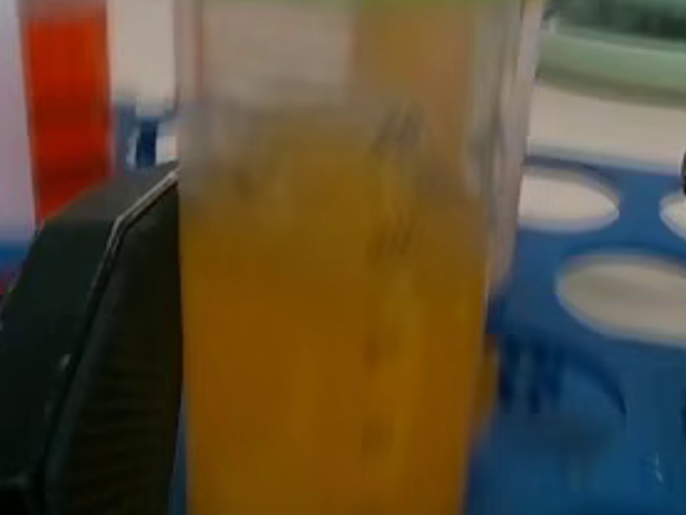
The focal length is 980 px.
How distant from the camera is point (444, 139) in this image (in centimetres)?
7.3

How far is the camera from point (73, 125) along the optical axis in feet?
0.52

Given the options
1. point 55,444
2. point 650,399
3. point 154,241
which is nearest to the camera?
point 55,444

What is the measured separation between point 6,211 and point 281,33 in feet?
0.34

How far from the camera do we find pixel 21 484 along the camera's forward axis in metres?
0.06

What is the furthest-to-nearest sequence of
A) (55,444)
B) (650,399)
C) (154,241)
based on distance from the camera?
1. (650,399)
2. (154,241)
3. (55,444)

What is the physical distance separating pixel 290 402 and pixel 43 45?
9.6cm

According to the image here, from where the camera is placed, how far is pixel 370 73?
0.07 meters

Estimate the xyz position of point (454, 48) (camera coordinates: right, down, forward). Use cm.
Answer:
(0.8, -1.5, 7.0)

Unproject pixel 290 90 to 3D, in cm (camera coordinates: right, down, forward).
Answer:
(-0.4, -1.2, 7.0)

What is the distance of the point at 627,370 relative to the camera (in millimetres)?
133

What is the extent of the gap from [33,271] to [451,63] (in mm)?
34

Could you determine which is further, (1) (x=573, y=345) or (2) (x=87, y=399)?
(1) (x=573, y=345)

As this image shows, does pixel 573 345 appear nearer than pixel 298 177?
No

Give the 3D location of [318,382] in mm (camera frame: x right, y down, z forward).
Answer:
(-2, 9, 78)

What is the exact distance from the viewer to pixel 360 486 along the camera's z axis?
8.4cm

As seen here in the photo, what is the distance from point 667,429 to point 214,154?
0.07 metres

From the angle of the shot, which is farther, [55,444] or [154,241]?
[154,241]

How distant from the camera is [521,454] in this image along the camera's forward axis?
11.7 cm

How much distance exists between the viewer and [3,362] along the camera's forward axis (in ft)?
0.21

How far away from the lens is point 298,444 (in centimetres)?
8.1
